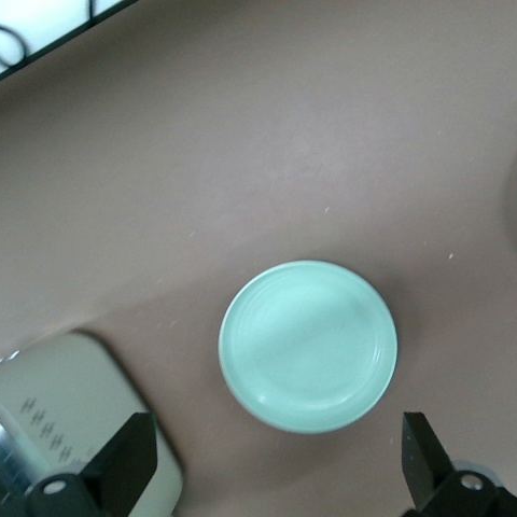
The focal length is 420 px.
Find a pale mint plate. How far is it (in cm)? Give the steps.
Position in the image: (309, 344)
Endpoints: (246, 284), (370, 409)
Size in pixels = sqrt((370 - 246)^2 + (409 - 284)^2) = 176 px
True size ≈ 19.9 cm
Distance from the camera = focal length * true size / size in pixels = 420 * 19.9 / 176 = 47.5 cm
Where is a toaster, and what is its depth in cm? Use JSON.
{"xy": [55, 410], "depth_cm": 37.5}
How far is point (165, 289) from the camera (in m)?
0.488
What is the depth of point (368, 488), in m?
0.515
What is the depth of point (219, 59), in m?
0.450
